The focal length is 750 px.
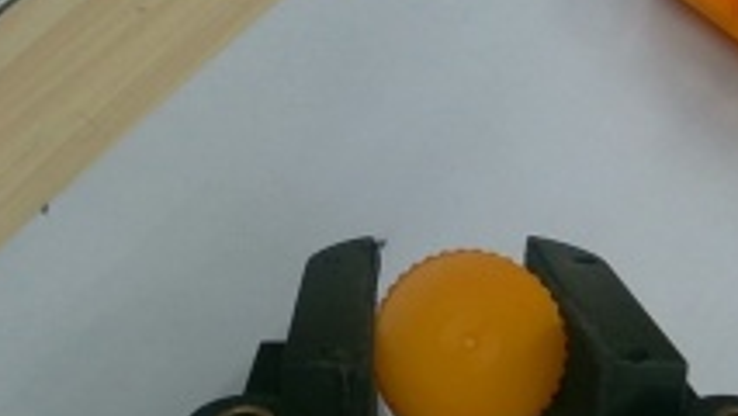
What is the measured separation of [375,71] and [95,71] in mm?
122

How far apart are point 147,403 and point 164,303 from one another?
3.5 cm

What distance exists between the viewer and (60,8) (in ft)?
1.093

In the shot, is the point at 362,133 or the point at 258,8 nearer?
the point at 362,133

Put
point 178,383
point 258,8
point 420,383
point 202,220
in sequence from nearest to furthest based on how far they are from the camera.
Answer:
point 420,383 < point 178,383 < point 202,220 < point 258,8

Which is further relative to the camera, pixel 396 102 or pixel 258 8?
pixel 258 8

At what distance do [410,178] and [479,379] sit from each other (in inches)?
7.75

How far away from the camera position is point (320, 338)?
0.263 ft

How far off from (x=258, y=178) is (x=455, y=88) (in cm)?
8.2

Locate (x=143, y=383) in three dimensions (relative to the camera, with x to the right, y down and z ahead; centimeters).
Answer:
(-7.6, 5.9, 25.1)

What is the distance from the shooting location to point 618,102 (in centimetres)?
28.4

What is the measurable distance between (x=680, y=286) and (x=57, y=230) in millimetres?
222

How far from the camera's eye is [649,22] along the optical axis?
11.62 inches

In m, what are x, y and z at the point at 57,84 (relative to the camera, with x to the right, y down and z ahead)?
(-0.131, -0.051, 0.319)

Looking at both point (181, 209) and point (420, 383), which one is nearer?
point (420, 383)

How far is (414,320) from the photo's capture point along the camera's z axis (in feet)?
0.272

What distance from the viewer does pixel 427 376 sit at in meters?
0.081

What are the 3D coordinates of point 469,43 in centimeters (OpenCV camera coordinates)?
(3.9, -6.3, 29.5)

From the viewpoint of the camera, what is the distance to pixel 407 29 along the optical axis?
29.8 cm

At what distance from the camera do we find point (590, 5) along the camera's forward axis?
0.981 ft

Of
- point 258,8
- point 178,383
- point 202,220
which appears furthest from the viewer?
point 258,8

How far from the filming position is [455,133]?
0.281 metres

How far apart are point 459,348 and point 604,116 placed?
22.1 centimetres
